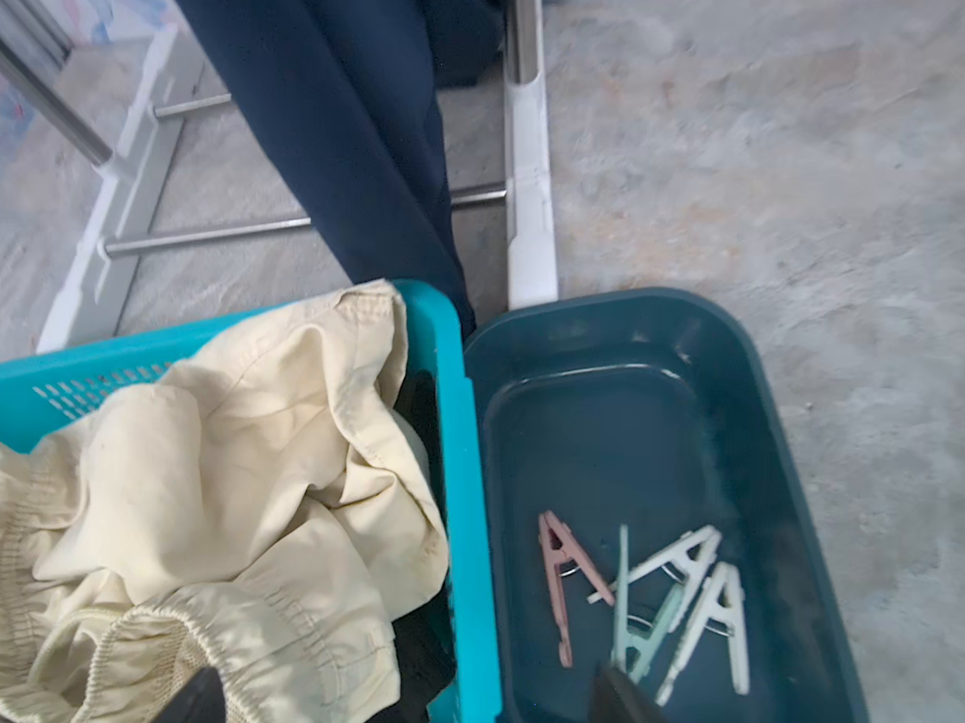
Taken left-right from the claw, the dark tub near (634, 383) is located 14 centimetres right.
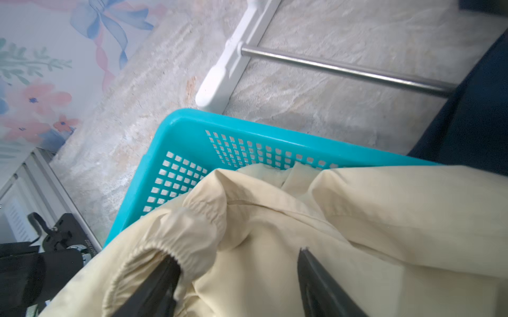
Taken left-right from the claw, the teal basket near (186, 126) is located 7 centimetres left.
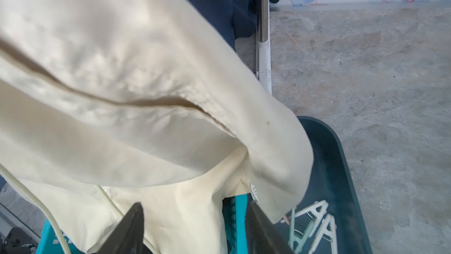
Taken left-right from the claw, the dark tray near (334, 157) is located 22 centimetres right.
